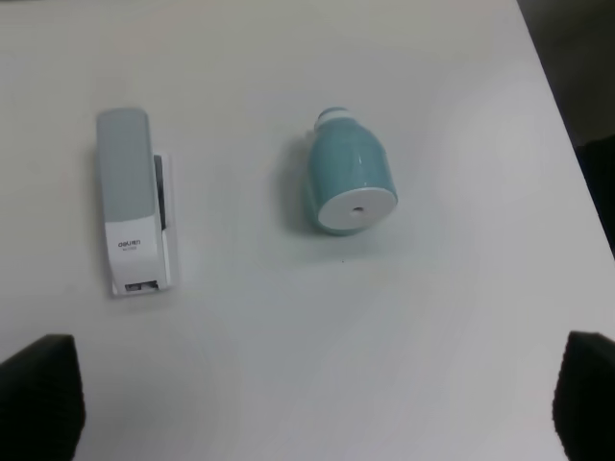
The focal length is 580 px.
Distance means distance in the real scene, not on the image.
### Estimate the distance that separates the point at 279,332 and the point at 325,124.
Approximately 16.1 cm.

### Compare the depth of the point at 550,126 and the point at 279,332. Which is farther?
The point at 550,126.

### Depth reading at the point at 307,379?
Approximately 42.3 cm.

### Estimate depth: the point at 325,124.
Approximately 43.5 cm.

